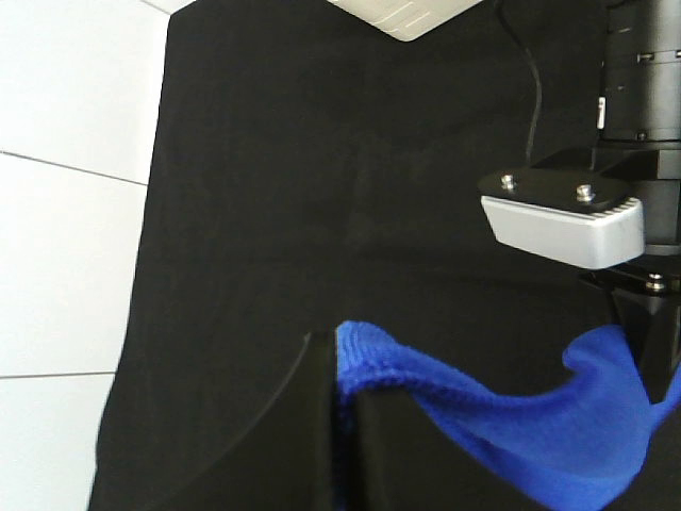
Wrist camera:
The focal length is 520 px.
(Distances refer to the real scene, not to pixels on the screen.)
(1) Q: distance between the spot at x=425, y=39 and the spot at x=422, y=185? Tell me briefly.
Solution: Around 0.195 m.
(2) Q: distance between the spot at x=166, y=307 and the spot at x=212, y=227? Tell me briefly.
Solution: Around 0.200 m.
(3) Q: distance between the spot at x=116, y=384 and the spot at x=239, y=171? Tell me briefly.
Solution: Around 0.557 m.
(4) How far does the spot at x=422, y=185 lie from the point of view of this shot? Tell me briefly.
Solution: The spot at x=422, y=185 sits about 0.659 m away.
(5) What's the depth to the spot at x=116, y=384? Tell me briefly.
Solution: It's 1.123 m away.
